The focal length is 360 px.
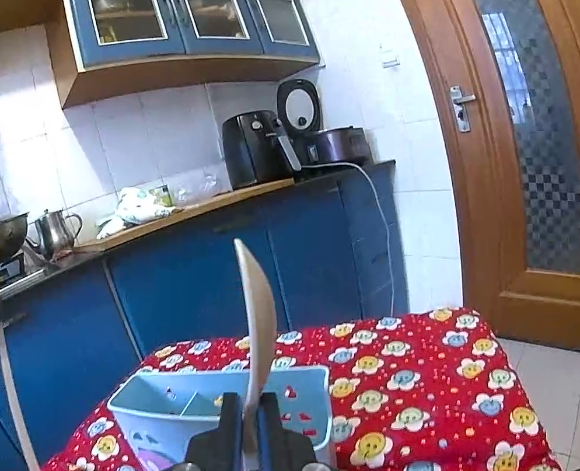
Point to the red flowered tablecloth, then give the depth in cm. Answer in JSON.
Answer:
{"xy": [432, 422], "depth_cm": 29.5}

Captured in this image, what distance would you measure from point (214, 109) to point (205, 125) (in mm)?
96

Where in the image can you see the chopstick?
[12,393]

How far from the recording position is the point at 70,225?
1.017 meters

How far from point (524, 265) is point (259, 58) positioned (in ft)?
4.301

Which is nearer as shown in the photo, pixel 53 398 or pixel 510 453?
pixel 510 453

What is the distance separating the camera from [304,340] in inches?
20.93

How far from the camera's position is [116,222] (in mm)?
840

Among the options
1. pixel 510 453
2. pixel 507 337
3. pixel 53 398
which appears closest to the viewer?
pixel 510 453

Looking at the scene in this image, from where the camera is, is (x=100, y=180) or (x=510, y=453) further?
(x=100, y=180)

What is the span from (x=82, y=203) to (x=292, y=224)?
73.8 cm

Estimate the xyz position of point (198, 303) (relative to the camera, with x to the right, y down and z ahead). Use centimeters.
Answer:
(-23.2, 17.0, 87.1)

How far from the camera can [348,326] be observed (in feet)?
1.776

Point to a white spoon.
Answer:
(258, 317)

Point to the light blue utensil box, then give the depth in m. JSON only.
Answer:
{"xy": [158, 422], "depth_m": 0.240}

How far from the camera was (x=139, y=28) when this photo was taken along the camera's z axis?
976 millimetres

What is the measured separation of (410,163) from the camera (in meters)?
1.481

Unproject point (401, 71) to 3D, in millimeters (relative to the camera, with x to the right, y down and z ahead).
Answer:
(481, -714, 1364)

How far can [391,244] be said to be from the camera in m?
1.545

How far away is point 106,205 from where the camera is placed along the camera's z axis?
118.2cm

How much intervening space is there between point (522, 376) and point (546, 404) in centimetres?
17.9
